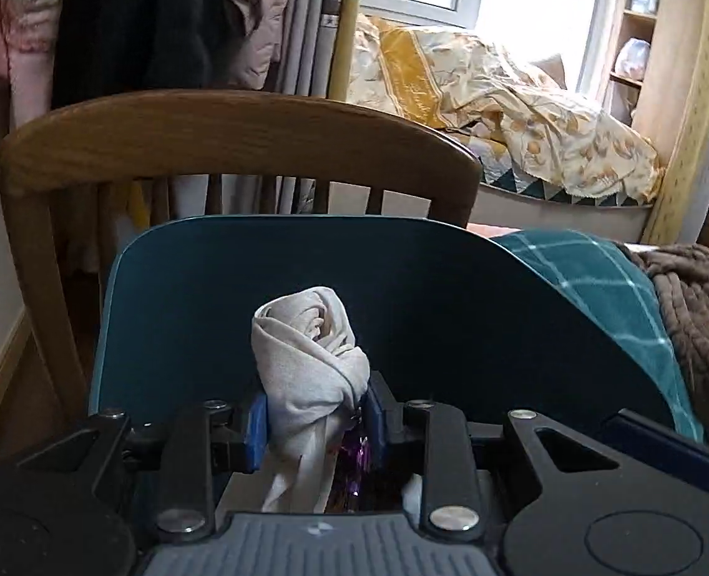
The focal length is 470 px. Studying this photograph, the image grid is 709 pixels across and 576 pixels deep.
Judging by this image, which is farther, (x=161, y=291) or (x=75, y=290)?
(x=75, y=290)

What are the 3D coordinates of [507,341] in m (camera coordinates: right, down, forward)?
(0.092, 0.032, 0.268)

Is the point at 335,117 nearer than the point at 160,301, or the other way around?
the point at 160,301

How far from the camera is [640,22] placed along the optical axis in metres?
1.810

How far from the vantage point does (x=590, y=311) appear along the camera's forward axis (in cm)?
48.2

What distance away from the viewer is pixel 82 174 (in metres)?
0.334

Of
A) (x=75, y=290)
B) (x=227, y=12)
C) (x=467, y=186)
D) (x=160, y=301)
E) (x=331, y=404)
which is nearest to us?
(x=331, y=404)

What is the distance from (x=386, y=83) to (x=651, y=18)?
61.18 inches

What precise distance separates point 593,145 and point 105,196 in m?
1.770

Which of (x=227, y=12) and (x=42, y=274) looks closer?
(x=42, y=274)

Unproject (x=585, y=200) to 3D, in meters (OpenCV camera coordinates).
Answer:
(0.934, -0.341, 1.694)

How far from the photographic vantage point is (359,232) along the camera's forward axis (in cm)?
28.1

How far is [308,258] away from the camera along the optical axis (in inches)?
10.90

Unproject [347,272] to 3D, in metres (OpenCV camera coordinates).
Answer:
(-0.004, -0.010, 0.291)

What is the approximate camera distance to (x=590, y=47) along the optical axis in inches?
81.48

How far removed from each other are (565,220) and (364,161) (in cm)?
155.8

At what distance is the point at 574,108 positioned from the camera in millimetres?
1597

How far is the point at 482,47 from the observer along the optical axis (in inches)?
62.14

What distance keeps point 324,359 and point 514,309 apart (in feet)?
0.574

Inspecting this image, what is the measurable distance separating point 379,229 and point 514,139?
4.644 ft

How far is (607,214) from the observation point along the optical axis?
1.760 meters

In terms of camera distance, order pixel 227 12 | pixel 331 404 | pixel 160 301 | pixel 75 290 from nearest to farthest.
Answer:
pixel 331 404
pixel 160 301
pixel 227 12
pixel 75 290

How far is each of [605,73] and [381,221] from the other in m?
2.519
